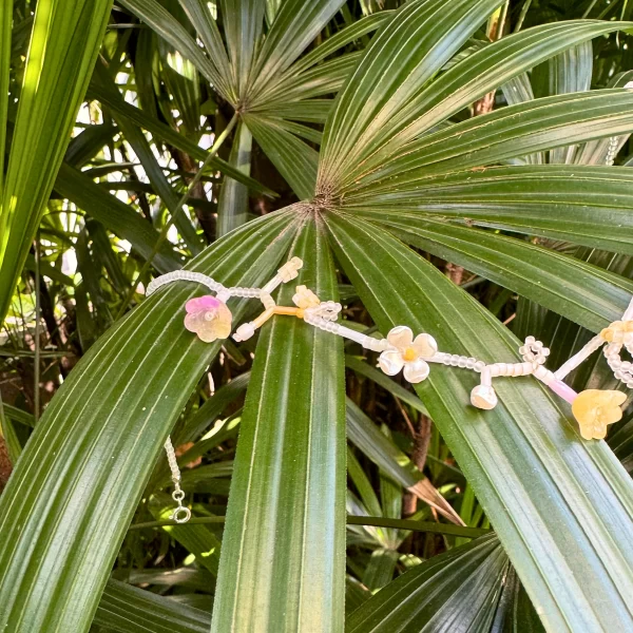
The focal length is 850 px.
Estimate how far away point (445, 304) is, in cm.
27.5
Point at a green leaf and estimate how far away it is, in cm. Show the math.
Position in the image: (171, 136)
Edges: (91, 88), (272, 195)
Span in pixels = sqrt((272 - 91)^2 + (195 - 88)^2) = 210 px
Physical span ≈ 11.7 cm
Depth = focal length * physical span / span in pixels = 850 * 11.7 / 210 = 47.4 cm
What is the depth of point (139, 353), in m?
0.261
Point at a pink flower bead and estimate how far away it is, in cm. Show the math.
Position in the image: (208, 318)
Edges: (187, 302), (229, 333)
Span in pixels = sqrt((229 - 187)^2 + (333 - 302)^2) = 52 px
Physical span ≈ 1.7 cm
Depth = focal length * physical span / span in pixels = 850 * 1.7 / 52 = 27.8 cm
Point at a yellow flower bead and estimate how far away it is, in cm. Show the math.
Position in the image: (597, 411)
Edges: (580, 434), (617, 391)
Span in pixels = sqrt((617 - 580)^2 + (434 - 391)^2) = 57 px
Physical span ≈ 1.6 cm
Depth = focal length * physical span / span in pixels = 850 * 1.6 / 57 = 23.9 cm
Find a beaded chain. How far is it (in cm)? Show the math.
Position in the image: (413, 347)
Edges: (147, 292), (632, 372)
Span in pixels = sqrt((632 - 147)^2 + (372 - 292)^2) = 492 px
Physical span ≈ 14.9 cm
Depth = focal length * physical span / span in pixels = 850 * 14.9 / 492 = 25.7 cm
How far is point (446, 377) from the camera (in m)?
0.254
